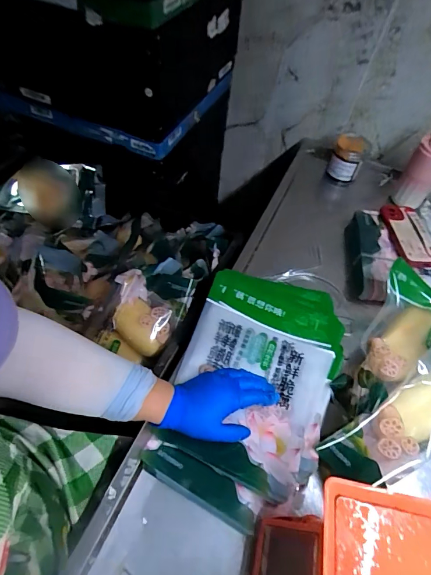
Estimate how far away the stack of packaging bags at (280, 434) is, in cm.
55.8
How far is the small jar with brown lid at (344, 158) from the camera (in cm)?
87.8
